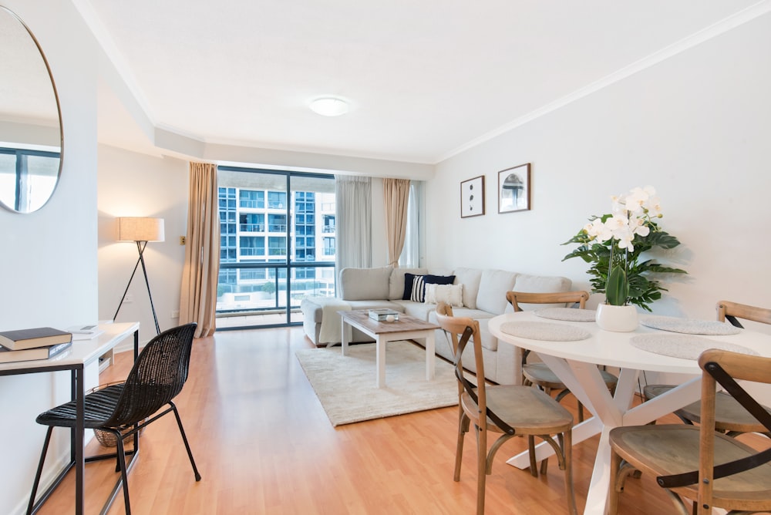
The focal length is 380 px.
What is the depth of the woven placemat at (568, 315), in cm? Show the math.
Edges: (534, 312), (595, 316)
True size ≈ 33.6 cm
Size in pixels = √((595 − 534)² + (316 − 312)²) = 61 px
Depth = focal length × true size ÷ size in pixels = 380 × 33.6 ÷ 61 = 209.3 cm
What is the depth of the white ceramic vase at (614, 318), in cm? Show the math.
Edges: (595, 317), (638, 319)
True size ≈ 19.6 cm
Size in pixels = √((638 − 595)² + (319 − 317)²) = 43 px
Depth = focal length × true size ÷ size in pixels = 380 × 19.6 ÷ 43 = 173.2 cm
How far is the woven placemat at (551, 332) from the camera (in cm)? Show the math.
Edges: (500, 328), (590, 334)
True size ≈ 39.6 cm
Size in pixels = √((590 − 500)² + (334 − 328)²) = 90 px
Depth = focal length × true size ÷ size in pixels = 380 × 39.6 ÷ 90 = 167.2 cm
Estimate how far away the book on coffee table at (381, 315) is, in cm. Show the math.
Edges: (367, 314), (399, 315)
True size ≈ 31.7 cm
Size in pixels = √((399 − 367)² + (315 − 314)²) = 32 px
Depth = focal length × true size ÷ size in pixels = 380 × 31.7 ÷ 32 = 376.4 cm
